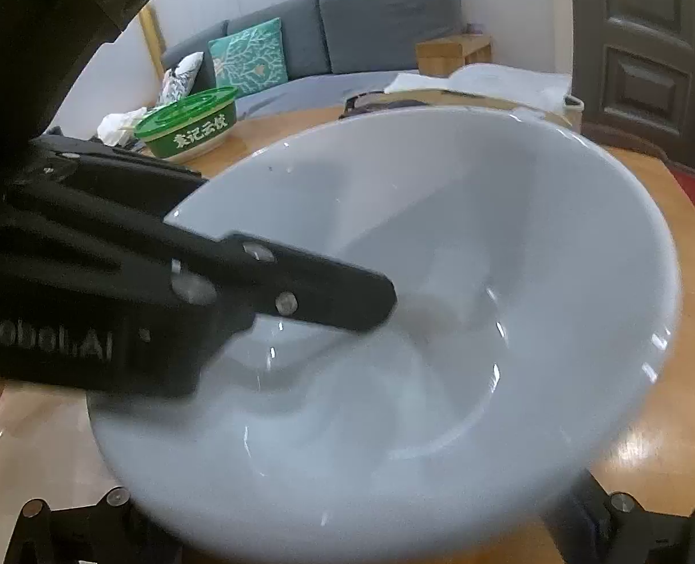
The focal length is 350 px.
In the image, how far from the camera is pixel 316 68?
1449 millimetres

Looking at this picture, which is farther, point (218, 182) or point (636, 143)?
point (636, 143)

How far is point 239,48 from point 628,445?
188.1cm

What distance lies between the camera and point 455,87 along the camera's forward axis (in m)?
0.223

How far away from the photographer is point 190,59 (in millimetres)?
1573

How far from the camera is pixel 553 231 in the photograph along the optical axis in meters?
0.076

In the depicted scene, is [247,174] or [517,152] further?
[247,174]

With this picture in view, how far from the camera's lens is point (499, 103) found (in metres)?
0.197

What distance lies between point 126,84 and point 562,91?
8.062ft

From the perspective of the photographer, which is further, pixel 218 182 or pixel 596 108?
pixel 596 108

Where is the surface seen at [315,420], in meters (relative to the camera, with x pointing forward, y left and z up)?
(0.092, 0.009, -0.038)

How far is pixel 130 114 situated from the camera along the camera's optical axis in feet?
4.847

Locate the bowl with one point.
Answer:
(428,338)

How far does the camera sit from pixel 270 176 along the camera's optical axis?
0.106 m

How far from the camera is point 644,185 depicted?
0.229 m

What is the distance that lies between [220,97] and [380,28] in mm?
1178

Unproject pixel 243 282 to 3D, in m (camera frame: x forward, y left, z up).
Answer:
(0.065, 0.020, 0.000)

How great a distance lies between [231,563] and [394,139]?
16.1 cm
